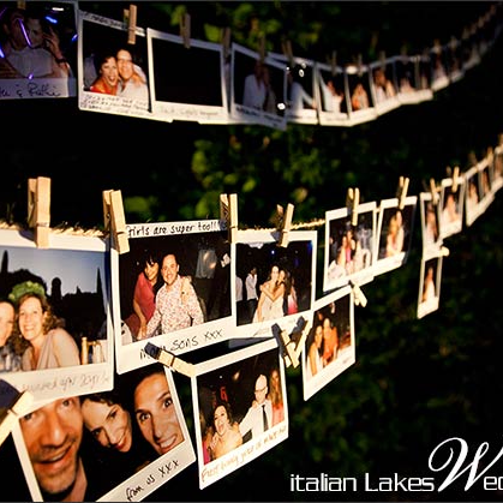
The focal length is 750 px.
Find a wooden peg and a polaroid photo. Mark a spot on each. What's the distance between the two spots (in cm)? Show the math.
Wooden peg: pixel (39, 209), depth ≈ 36.8 cm
Polaroid photo: pixel (5, 318), depth ≈ 36.6 cm
Gap in the image plane ≈ 5.6 cm
Depth gap = 36.8 − 36.6 = 0.2 cm
Straight-line distance = √(gap in the image plane² + depth gap²) = √(5.6² + 0.2²) = 5.6 cm
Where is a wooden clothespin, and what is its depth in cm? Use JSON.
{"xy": [0, 426], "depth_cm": 35.7}
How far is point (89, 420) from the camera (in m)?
0.414
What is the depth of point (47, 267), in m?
0.381
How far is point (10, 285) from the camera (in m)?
0.367
